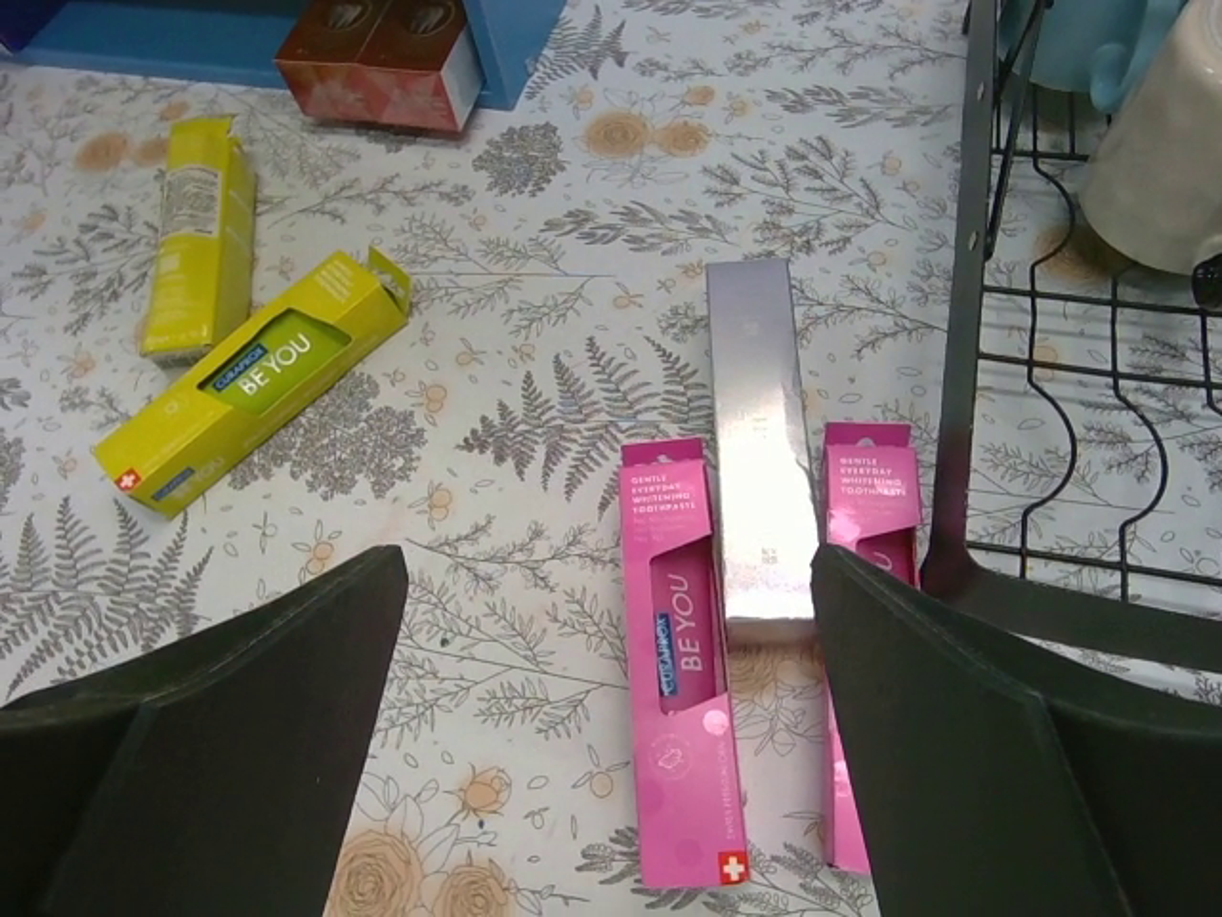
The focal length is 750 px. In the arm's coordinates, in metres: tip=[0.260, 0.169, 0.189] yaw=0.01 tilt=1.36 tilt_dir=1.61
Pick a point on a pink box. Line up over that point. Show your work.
Pink box: at (684, 755)
Where the gripper would land: (663, 698)
Gap right in the image ≈ 0.007 m
Gap up in the image ≈ -0.020 m
Image right, in the arm's axes = (cos(yaw), sin(yaw)) = (cos(0.01), sin(0.01)) = (1.000, 0.010)
Image up, in the arm's axes = (-sin(yaw), cos(yaw)) = (-0.010, 1.000)
Move = gap right × image right + gap up × image up = 0.007 × (1.000, 0.010) + (-0.020) × (-0.010, 1.000) = (0.007, -0.020) m
Goal = tip + move = (0.260, 0.169) + (0.007, -0.020) = (0.267, 0.149) m
Distance to move = √(0.007² + (-0.020)²) = 0.021 m
Already lined up (within 0.02 m)? 0.021 ≥ 0.02, so no
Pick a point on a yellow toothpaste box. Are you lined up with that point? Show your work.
Yellow toothpaste box: at (294, 348)
Where the gripper would land: (663, 698)
Gap right in the image ≈ -0.183 m
Gap up in the image ≈ 0.178 m
Image right, in the arm's axes = (cos(yaw), sin(yaw)) = (cos(0.01), sin(0.01)) = (1.000, 0.010)
Image up, in the arm's axes = (-sin(yaw), cos(yaw)) = (-0.010, 1.000)
Move = gap right × image right + gap up × image up = -0.183 × (1.000, 0.010) + 0.178 × (-0.010, 1.000) = (-0.185, 0.176) m
Goal = tip + move = (0.260, 0.169) + (-0.185, 0.176) = (0.075, 0.345) m
Distance to move = √((-0.185)² + 0.176²) = 0.255 m
Lined up (within 0.02 m)? 0.255 ≥ 0.02, so no
